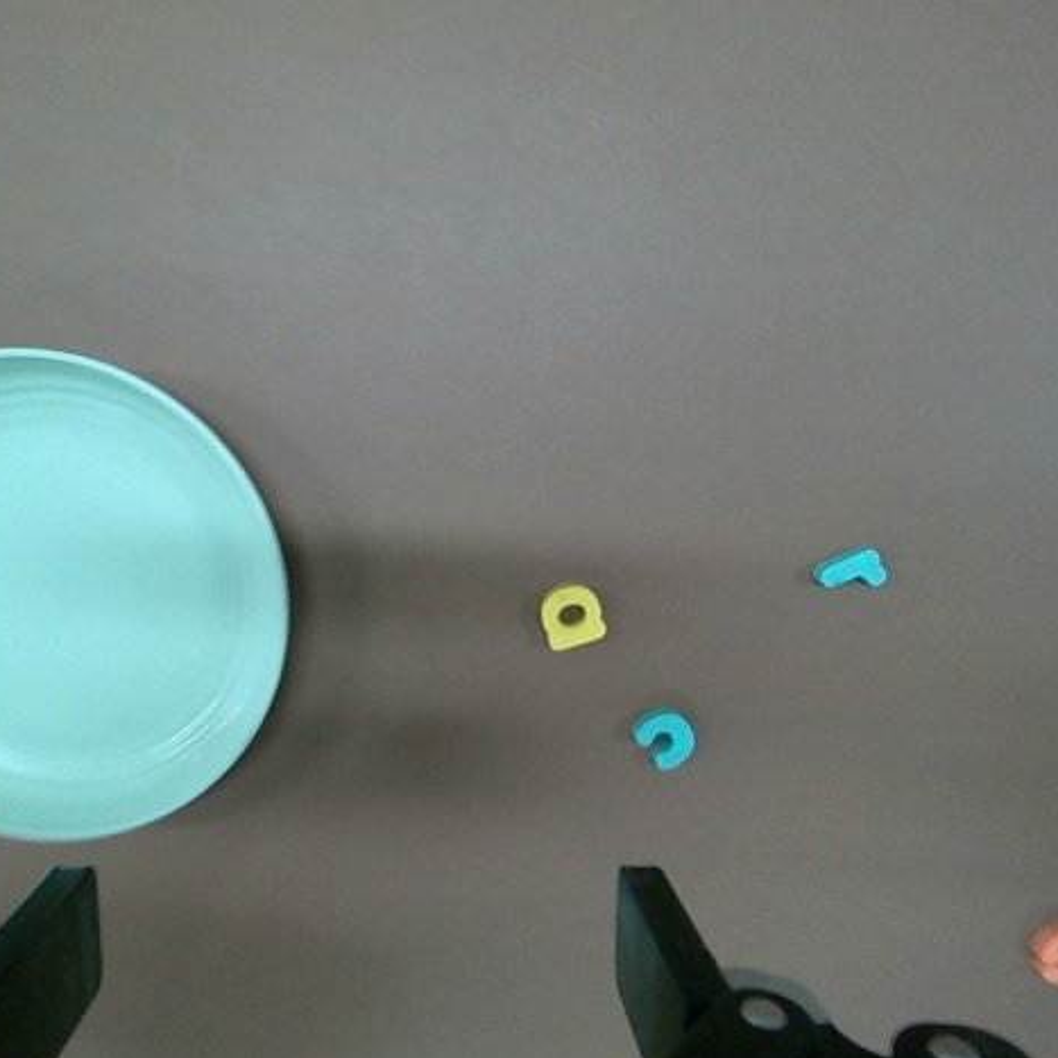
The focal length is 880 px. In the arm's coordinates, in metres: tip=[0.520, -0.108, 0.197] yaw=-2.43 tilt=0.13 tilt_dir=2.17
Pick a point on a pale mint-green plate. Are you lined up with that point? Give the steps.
Pale mint-green plate: pixel (32, 578)
Going straight down, the gripper lands at: (396, 596)
Offset right in the image ≈ -0.150 m
Offset up in the image ≈ 0.012 m
Image right, in the arm's axes = (cos(yaw), sin(yaw)) = (cos(-2.43), sin(-2.43)) = (-0.757, -0.653)
Image up, in the arm's axes = (-sin(yaw), cos(yaw)) = (0.653, -0.757)
Move = offset right · image right + offset up · image up = -0.150 · (-0.757, -0.653) + 0.012 · (0.653, -0.757) = (0.121, 0.089) m
Goal = tip + move = (0.520, -0.108) + (0.121, 0.089) = (0.641, -0.019) m
Distance to move = √(0.121² + 0.089²) = 0.150 m
Lined up (within 0.02 m)? 0.150 ≥ 0.02, so no
